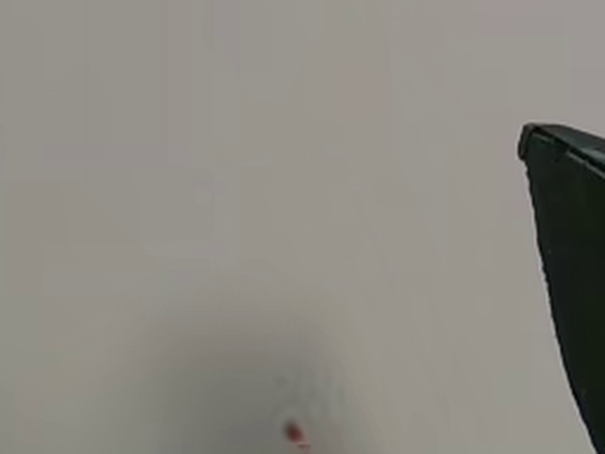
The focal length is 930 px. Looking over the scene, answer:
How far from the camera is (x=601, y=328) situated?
10.7 cm

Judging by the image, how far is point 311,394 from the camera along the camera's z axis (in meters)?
0.193

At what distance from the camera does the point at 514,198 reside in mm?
223

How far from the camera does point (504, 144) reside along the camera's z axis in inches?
9.09

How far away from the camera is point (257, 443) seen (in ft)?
0.609

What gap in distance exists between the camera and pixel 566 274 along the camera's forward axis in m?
0.116

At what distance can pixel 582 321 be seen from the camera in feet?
0.366

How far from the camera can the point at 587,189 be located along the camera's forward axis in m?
0.111
